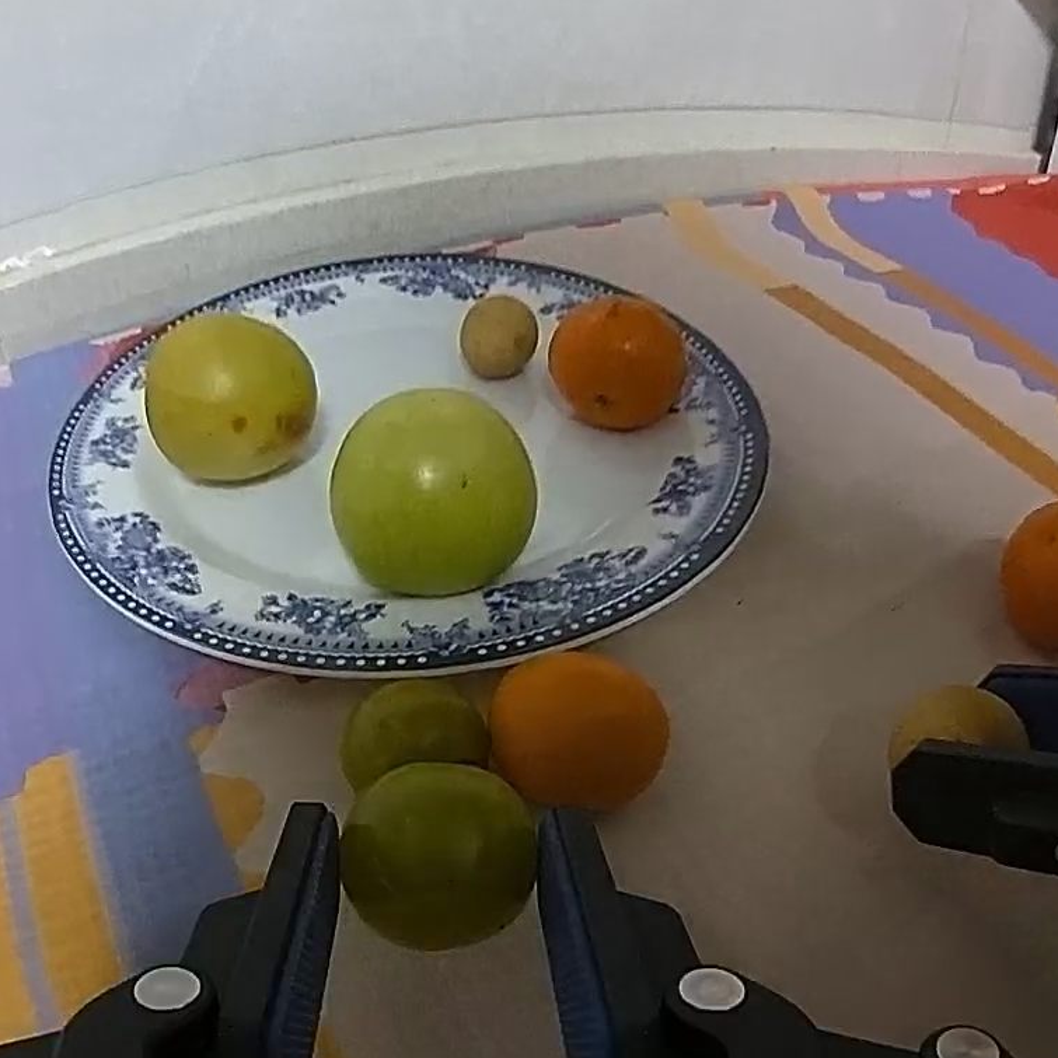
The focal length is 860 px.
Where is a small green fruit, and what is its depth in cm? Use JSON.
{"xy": [437, 855], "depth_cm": 11.5}
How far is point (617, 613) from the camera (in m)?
0.192
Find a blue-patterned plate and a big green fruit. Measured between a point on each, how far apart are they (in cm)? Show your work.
Blue-patterned plate: at (706, 541), depth ≈ 20.8 cm
Big green fruit: at (433, 488), depth ≈ 18.9 cm
Difference across the image ≈ 6.9 cm
Depth difference = 20.8 − 18.9 = 1.9 cm
Straight-line distance = √(difference across the image² + depth difference²) = √(6.9² + 1.9²) = 7.2 cm
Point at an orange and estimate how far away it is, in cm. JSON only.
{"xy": [578, 730], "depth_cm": 15.6}
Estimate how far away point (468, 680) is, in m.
0.189
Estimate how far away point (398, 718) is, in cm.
16.1
